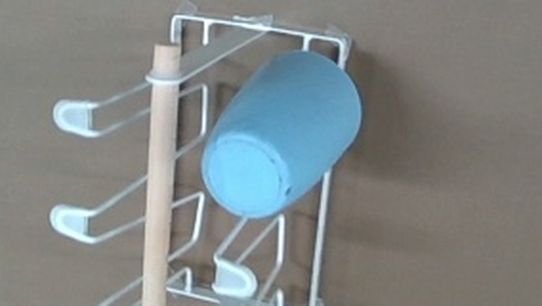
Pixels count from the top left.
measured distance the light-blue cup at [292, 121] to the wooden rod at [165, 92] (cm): 7
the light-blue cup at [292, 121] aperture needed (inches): 3
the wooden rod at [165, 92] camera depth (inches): 15
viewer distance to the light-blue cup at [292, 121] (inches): 16
